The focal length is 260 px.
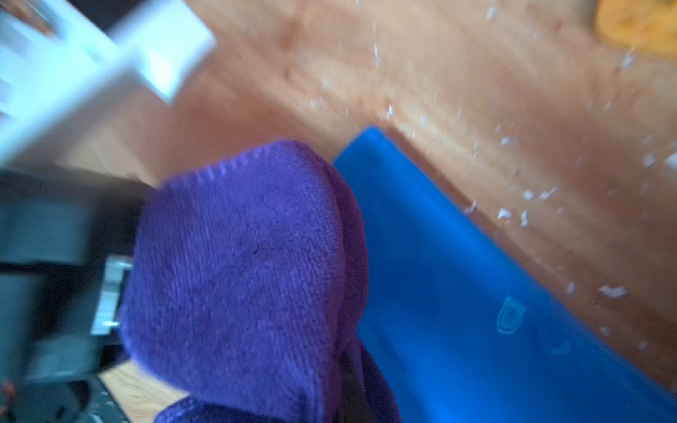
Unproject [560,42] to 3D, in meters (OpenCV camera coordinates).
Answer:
(0.136, -0.097, 0.168)

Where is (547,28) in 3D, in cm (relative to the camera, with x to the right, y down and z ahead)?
(13.0, -10.6, 17.0)

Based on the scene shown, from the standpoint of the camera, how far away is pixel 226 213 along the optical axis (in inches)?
2.97

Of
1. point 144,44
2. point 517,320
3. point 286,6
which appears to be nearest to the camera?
point 144,44

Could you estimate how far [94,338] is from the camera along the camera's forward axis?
6.1cm

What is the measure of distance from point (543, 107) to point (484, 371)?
150mm

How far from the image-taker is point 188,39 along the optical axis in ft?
0.311

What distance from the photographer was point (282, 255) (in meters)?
0.069

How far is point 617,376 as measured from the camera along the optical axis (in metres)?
0.143

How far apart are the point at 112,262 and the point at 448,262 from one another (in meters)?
0.160

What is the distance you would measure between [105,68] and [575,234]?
0.224m

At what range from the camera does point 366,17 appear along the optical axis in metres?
0.187

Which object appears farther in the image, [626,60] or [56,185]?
[626,60]

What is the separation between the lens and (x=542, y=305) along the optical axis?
0.152 m

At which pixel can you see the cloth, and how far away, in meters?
(247, 258), 0.069 meters

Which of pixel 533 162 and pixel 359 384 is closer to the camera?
pixel 359 384

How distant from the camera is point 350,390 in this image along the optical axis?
0.218ft

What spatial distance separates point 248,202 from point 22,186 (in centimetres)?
5.4
